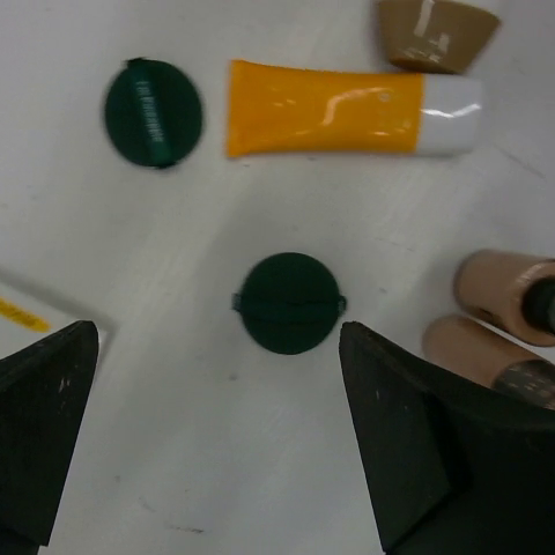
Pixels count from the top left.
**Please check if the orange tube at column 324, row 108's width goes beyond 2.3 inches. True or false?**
False

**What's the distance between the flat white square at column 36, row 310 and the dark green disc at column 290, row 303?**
About 5.2 inches.

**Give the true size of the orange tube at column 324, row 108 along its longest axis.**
It comes to about 4.6 inches.

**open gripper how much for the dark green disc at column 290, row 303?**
I'd put it at 2.1 inches.

